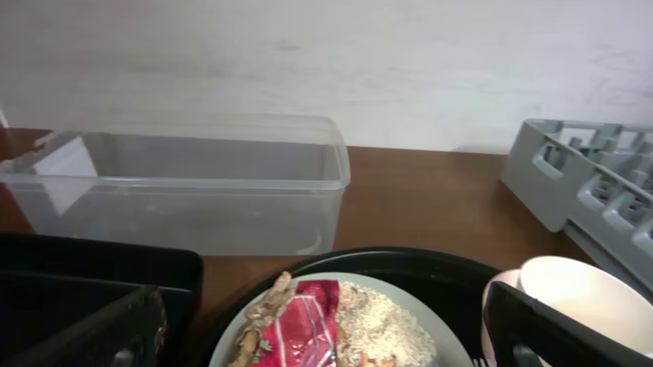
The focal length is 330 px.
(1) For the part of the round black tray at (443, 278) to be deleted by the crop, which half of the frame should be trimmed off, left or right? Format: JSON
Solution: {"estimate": "right"}
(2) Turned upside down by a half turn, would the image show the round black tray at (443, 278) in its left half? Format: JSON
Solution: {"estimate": "yes"}
